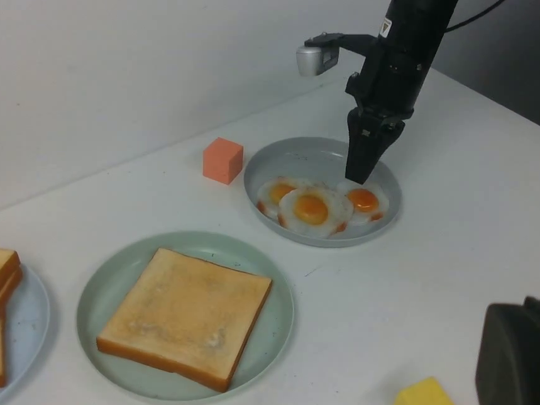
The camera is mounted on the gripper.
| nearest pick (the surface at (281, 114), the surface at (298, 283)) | the surface at (298, 283) |
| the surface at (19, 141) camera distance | 59 centimetres |
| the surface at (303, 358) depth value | 50 centimetres |
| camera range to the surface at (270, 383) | 48 centimetres |
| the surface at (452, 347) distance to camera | 53 centimetres |
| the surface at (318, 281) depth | 57 centimetres |
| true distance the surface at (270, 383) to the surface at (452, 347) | 18 centimetres |
